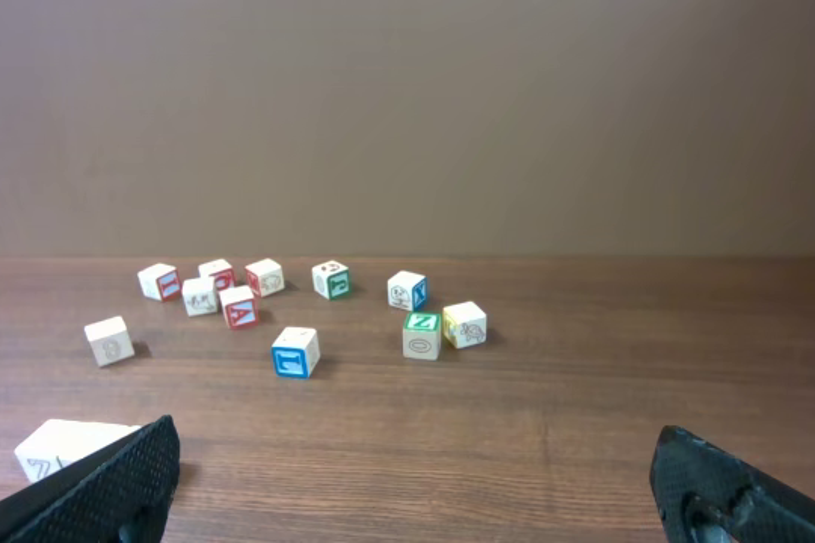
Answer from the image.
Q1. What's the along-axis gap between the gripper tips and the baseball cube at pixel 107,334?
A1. about 299 millimeters

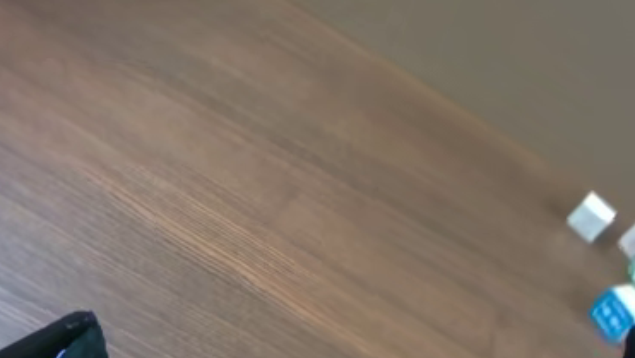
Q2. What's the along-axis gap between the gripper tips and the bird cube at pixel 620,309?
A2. about 259 millimeters

